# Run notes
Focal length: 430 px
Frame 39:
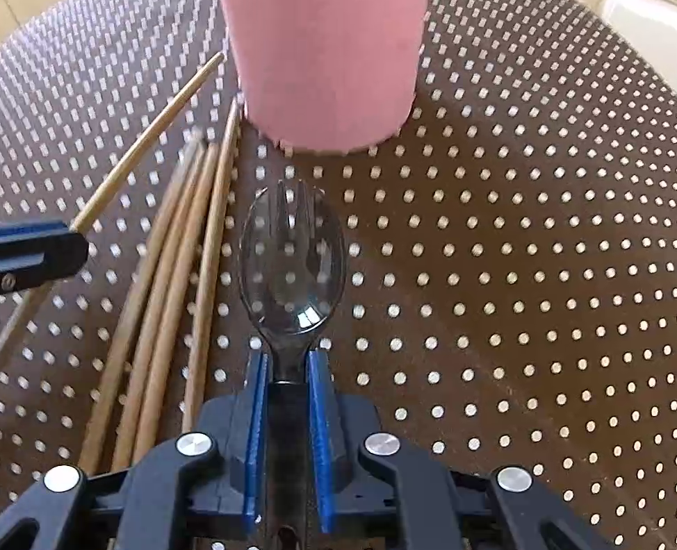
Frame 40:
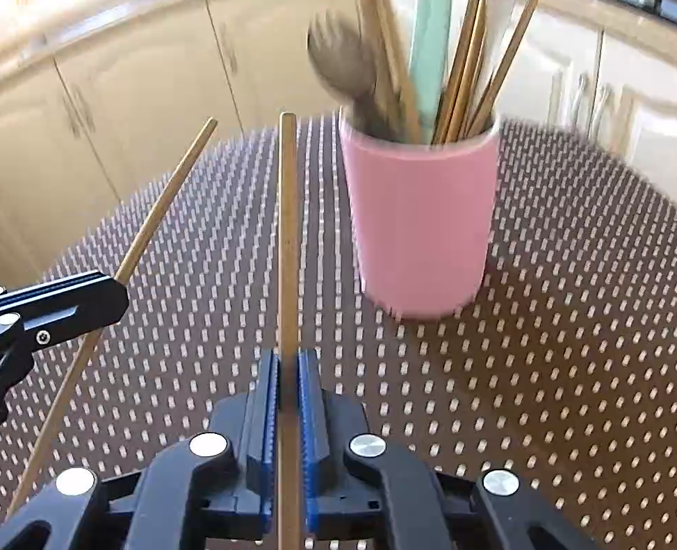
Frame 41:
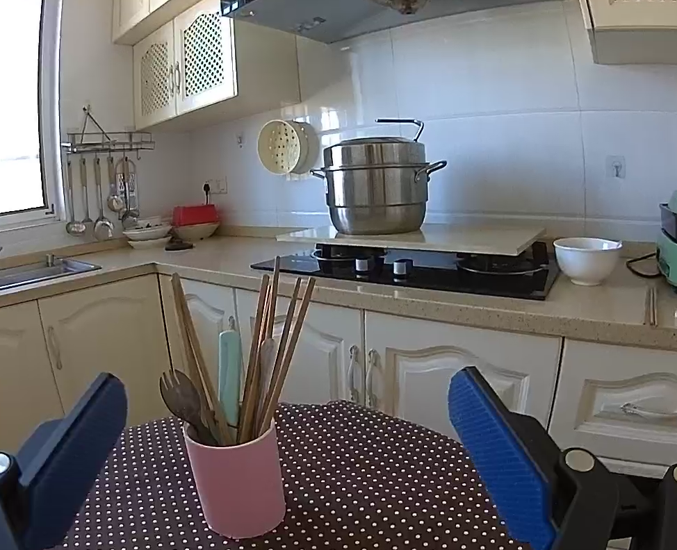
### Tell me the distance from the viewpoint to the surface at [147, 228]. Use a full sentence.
The range from the camera to the surface at [147, 228] is 171 centimetres.

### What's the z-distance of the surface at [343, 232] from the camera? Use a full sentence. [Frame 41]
Looking through the camera, the surface at [343, 232] is about 114 centimetres away.

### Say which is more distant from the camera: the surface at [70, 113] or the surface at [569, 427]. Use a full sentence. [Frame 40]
Of the surface at [70, 113] and the surface at [569, 427], the one farther from the camera is the surface at [70, 113].

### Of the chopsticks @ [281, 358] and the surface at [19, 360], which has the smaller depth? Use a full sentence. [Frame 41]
Of the chopsticks @ [281, 358] and the surface at [19, 360], the shallower in depth is the chopsticks @ [281, 358].

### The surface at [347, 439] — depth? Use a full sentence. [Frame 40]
The estimated depth of the surface at [347, 439] from the camera is 9 centimetres.

